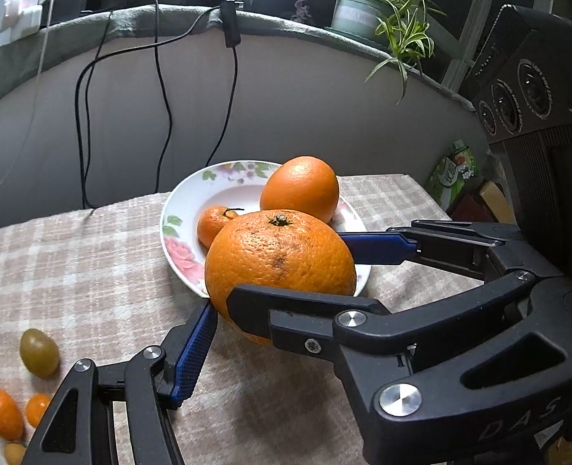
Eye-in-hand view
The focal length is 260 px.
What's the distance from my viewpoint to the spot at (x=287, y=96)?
About 364 mm
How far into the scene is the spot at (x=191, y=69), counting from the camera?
About 272 mm
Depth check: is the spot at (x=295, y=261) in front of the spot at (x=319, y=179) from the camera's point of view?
Yes
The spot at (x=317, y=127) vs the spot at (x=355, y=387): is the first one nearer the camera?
No
